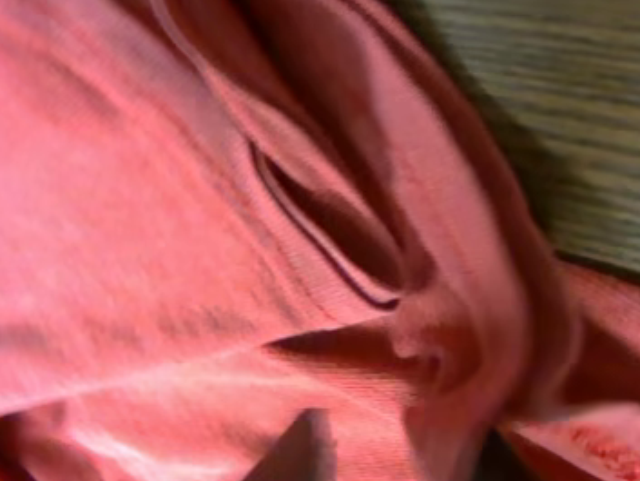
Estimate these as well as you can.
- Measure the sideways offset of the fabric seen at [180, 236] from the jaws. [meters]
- 0.036 meters left or so.
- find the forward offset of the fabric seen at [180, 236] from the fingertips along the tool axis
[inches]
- About 0.7 inches.
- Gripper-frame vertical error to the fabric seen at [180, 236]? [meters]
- Move the gripper 0.027 meters up.
